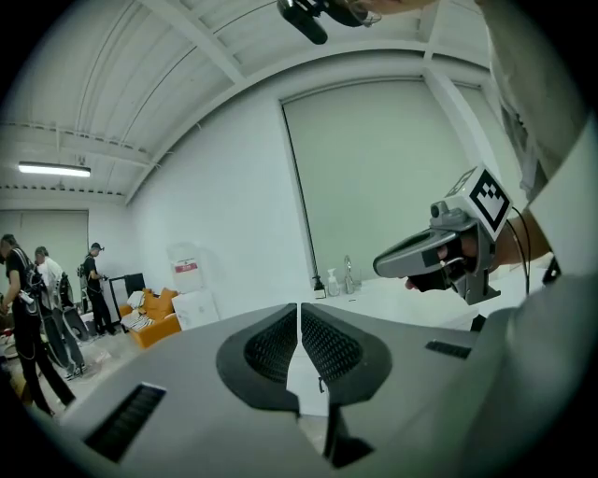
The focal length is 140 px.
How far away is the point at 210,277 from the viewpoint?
1.24 m

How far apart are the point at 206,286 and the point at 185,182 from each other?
122.2 centimetres

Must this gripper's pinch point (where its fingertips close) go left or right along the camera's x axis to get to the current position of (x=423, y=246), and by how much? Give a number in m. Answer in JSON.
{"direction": "right", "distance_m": 0.134}

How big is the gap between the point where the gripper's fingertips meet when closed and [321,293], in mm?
794

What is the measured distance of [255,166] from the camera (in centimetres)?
105.4

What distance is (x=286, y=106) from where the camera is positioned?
1140mm

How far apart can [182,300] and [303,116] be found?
2.03m

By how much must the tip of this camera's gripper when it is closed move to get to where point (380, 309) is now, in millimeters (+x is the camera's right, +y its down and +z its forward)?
(413, 315, 508)

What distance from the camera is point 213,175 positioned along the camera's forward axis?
1198 millimetres

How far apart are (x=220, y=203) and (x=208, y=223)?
233 mm

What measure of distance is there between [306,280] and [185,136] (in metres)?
2.37

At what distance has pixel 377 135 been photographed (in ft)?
3.07

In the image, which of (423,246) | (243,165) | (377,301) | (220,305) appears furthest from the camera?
(220,305)

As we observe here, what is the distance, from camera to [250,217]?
1.08 metres

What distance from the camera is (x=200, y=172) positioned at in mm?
1261

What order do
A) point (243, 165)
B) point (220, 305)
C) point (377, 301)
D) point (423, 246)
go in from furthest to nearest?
1. point (220, 305)
2. point (243, 165)
3. point (377, 301)
4. point (423, 246)

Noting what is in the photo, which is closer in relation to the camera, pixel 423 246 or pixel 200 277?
pixel 423 246

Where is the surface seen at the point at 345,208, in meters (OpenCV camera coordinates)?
(0.357, -0.222, 1.037)

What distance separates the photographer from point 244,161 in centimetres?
108.6

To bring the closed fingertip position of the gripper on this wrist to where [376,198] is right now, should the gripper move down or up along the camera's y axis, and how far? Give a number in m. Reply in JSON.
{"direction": "up", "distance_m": 0.351}

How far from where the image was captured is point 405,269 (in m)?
0.14

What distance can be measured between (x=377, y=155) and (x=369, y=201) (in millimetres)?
396

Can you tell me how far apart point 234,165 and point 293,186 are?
61.1 centimetres

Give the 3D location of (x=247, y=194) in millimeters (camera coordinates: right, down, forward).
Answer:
(-415, -349, 1083)

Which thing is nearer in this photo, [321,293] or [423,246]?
[423,246]

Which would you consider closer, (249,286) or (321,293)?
(321,293)

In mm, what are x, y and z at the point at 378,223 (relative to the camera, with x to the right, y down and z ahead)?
(601, -105, 971)
